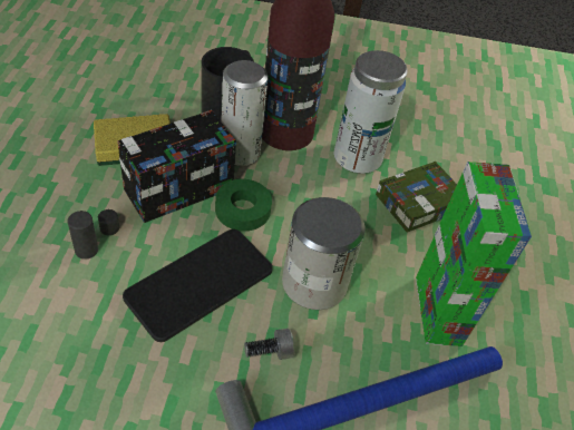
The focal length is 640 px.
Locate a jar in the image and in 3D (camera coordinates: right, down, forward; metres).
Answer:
[370,110], at (0.099, -0.124, 0.767)

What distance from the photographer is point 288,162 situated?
2.799 feet

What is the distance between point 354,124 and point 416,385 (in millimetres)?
323

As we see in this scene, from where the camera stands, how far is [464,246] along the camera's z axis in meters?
0.599

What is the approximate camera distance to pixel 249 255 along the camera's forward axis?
0.735m

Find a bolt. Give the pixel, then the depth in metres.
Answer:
(272, 345), 0.649 metres

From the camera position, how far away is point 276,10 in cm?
73.3

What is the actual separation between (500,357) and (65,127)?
610 millimetres

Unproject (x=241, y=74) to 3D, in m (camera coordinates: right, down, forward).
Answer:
(-0.054, -0.165, 0.749)

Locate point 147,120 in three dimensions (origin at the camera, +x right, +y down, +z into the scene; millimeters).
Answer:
(-185, -125, 842)

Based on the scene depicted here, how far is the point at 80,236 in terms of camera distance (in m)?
0.685

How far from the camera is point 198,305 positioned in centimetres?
68.4

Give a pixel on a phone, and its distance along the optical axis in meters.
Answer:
(196, 284), 0.702 meters

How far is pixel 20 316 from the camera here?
66.1 centimetres

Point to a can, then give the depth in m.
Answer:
(321, 252), 0.625 m

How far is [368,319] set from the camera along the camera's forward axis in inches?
27.81

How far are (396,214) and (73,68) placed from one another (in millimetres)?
519

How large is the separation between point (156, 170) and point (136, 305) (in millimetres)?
150
